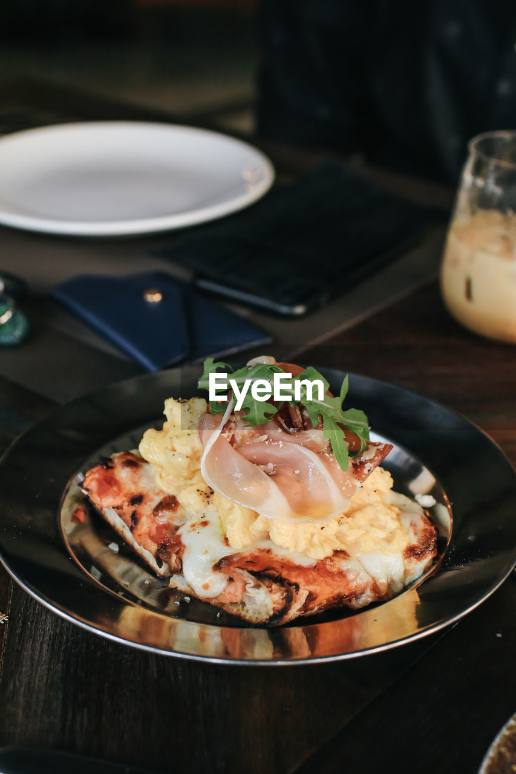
1. Whats the length of the navy blue leather wallet
[cm]
14.2 centimeters
2. Which is farther out, the grilled bread crust or the navy blue leather wallet?
the navy blue leather wallet
3. From this vantage point, how far off is the cured ham slice at (280, 468), in cm?
47.9 centimeters
